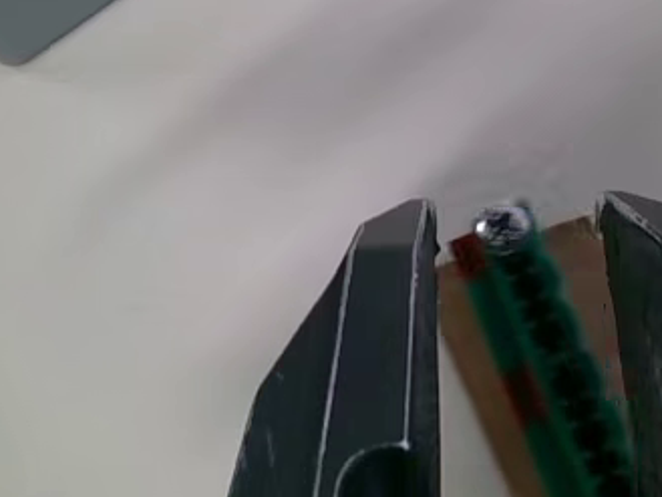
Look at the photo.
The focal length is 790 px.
As far as I can tell, the small green circuit board at column 550, row 367 is 0.10 meters from the camera.
Straight-line distance, the small green circuit board at column 550, row 367 to the spot at pixel column 182, row 137: 0.07 meters.
The vector from the spot at pixel column 538, row 431 to the spot at pixel column 359, row 435 has a length of 0.05 meters.
The spot at pixel column 155, row 242 sits 0.13 meters from the camera.
